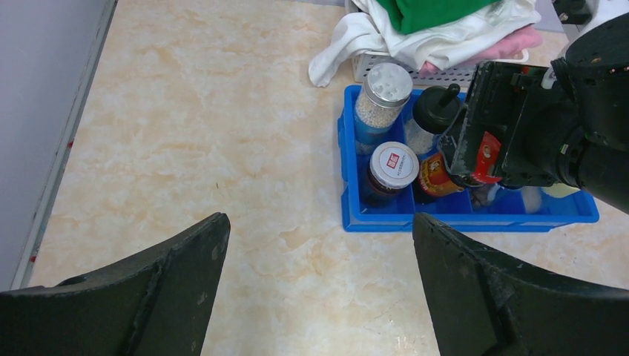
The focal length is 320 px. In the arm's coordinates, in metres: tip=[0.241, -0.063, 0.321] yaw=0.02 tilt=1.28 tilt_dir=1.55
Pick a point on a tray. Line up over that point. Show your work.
Tray: pixel (503, 218)
Going straight down, the gripper lands at: (288, 282)
Gap right in the picture ≈ 0.270 m
Gap up in the picture ≈ 0.074 m
Picture right, in the arm's axes = (cos(yaw), sin(yaw)) = (cos(0.02), sin(0.02)) = (1.000, 0.020)
Picture up, in the arm's axes = (-sin(yaw), cos(yaw)) = (-0.020, 1.000)
Move = gap right × picture right + gap up × picture up = 0.270 × (1.000, 0.020) + 0.074 × (-0.020, 1.000) = (0.269, 0.079) m
Target = tip + move = (0.241, -0.063) + (0.269, 0.079) = (0.510, 0.016) m
Distance to move = √(0.269² + 0.079²) = 0.280 m
Lined up to begin with (within 0.02 m)? 0.280 ≥ 0.02, so no
